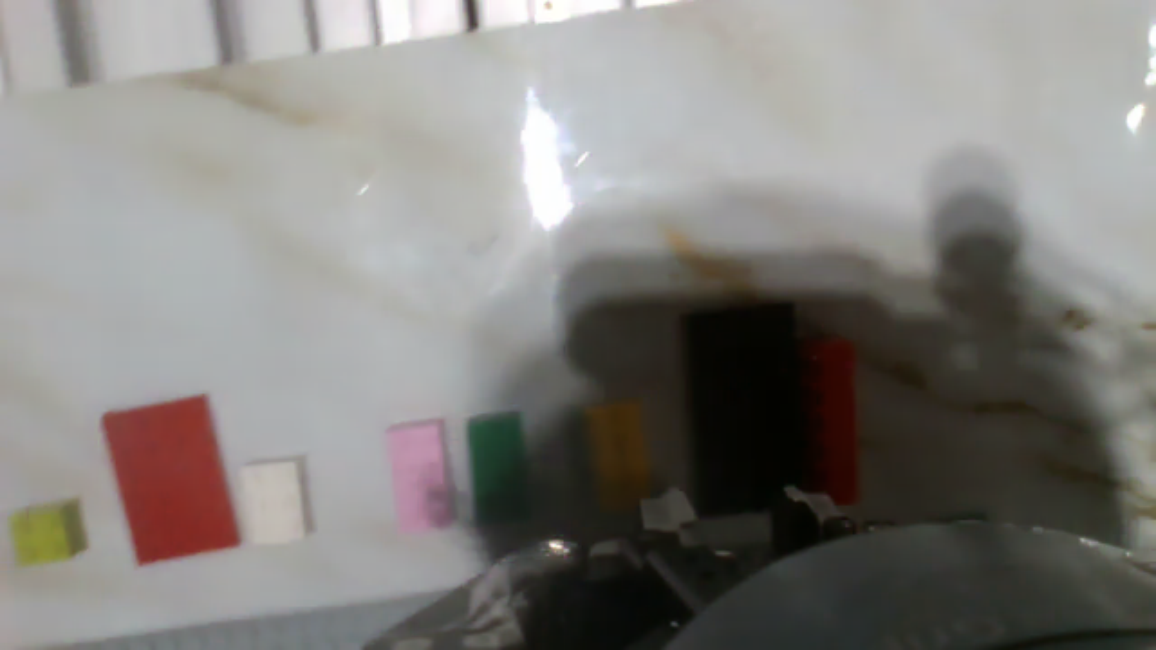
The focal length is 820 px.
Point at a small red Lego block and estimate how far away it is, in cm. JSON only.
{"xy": [163, 439], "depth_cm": 24.8}
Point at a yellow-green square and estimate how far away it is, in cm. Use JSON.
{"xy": [46, 526], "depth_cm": 24.3}
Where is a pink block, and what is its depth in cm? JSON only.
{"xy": [423, 488], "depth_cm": 24.7}
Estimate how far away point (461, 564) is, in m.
0.257
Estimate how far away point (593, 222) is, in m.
0.246
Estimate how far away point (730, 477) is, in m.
0.254
